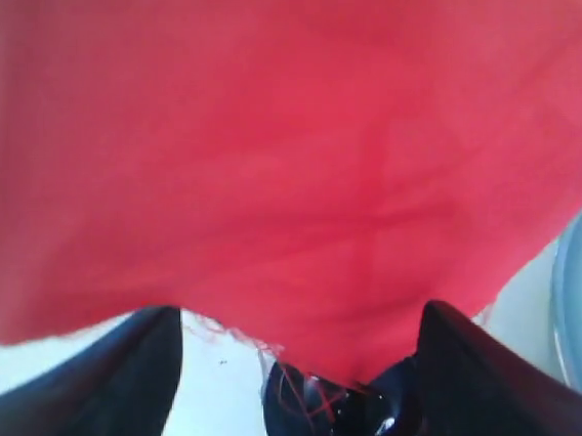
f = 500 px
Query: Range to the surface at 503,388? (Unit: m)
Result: The camera is 0.080 metres from the surface at 503,388.
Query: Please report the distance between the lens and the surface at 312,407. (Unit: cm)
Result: It's about 18.3 centimetres away.
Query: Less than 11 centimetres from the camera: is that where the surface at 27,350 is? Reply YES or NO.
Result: NO
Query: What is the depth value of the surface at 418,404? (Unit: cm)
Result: Estimated at 17.8 centimetres.
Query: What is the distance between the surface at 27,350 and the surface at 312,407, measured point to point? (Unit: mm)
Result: I'd say 136 millimetres.
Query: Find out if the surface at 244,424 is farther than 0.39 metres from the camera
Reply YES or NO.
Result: NO
